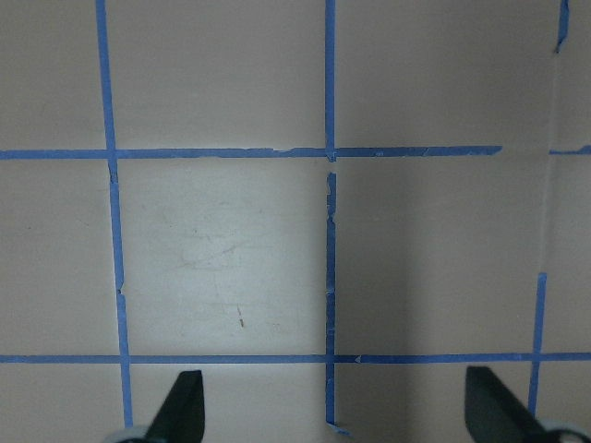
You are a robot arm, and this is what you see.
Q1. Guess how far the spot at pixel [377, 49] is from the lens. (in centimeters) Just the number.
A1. 44.6

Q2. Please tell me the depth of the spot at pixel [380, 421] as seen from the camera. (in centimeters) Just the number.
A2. 51.1

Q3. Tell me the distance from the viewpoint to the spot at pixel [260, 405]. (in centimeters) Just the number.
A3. 50.8

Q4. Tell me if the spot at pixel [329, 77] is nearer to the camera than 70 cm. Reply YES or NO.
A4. YES

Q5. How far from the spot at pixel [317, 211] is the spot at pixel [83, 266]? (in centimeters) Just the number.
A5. 26.9

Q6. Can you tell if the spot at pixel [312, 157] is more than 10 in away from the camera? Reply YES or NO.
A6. YES

